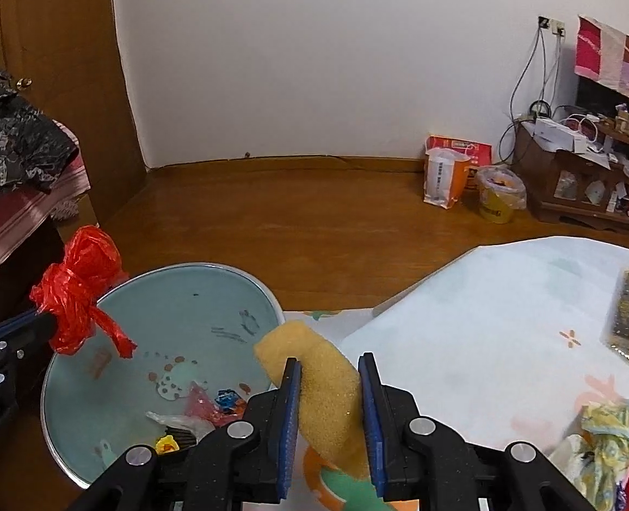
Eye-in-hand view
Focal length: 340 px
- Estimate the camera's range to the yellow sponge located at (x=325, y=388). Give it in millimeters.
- Estimated at 111 mm.
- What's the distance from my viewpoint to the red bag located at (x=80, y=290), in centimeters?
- The depth is 17.6 cm.
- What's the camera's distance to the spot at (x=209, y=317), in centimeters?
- Roughly 33.9 cm from the viewpoint.
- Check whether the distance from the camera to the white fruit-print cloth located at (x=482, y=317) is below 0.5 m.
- yes
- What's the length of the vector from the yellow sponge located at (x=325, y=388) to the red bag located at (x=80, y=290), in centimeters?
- About 16.9 cm, straight-line.
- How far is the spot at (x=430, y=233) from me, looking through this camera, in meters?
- The camera is 1.398 m from the spot at (x=430, y=233).
